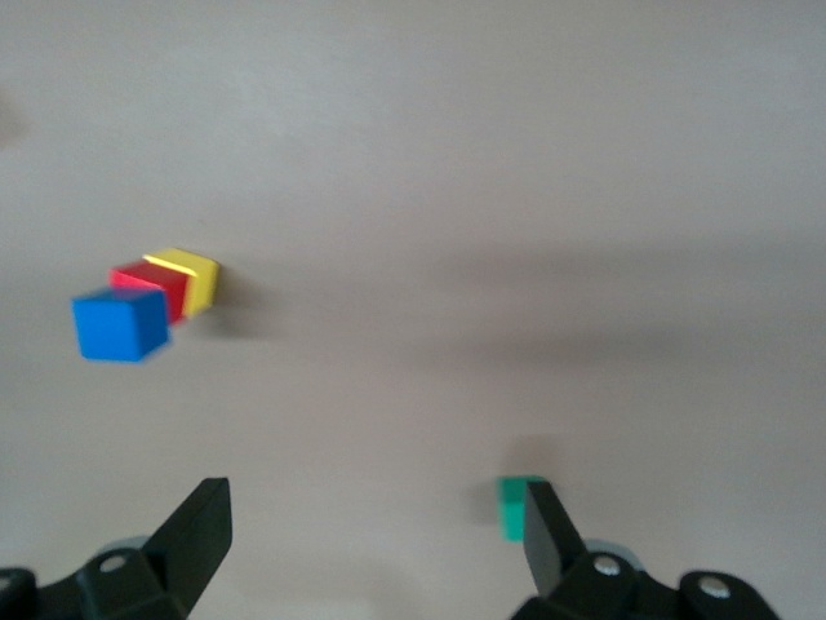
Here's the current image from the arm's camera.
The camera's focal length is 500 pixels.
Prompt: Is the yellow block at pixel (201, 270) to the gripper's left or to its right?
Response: I'd say left.

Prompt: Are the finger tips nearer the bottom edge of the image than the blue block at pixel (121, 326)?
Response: Yes.

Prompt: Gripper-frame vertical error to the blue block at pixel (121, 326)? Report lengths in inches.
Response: The up/down move of the end effector in its own frame that lines it up with the blue block at pixel (121, 326) is 1 in up.

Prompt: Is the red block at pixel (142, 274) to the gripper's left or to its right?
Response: I'd say left.

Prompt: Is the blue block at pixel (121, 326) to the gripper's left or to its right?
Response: I'd say left.

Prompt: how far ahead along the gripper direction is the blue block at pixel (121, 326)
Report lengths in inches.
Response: I'd say 9 in.

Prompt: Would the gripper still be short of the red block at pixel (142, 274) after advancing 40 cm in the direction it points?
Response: No.

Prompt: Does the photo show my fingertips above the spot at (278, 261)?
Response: No.

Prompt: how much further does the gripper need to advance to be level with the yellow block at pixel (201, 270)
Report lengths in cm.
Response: The yellow block at pixel (201, 270) is 34 cm ahead.

